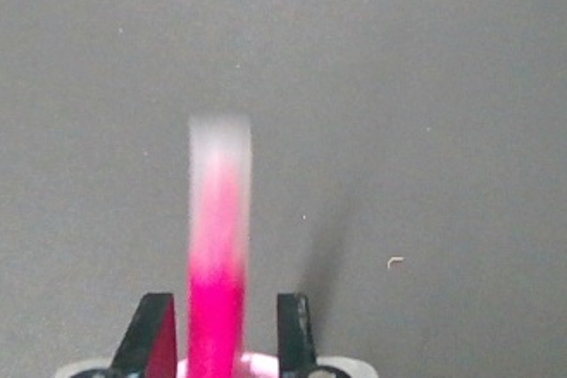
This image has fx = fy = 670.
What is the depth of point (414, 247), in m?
0.307
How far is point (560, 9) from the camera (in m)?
0.382
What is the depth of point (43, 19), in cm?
35.4
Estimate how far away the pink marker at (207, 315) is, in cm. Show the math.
True size ≈ 1.3 cm
Endpoints: (188, 315), (243, 316)
Apparent size = √((243 − 188)² + (316 − 315)²) = 55 px
Distance = focal length × true size ÷ apparent size = 670 × 1.3 ÷ 55 = 15.8 cm
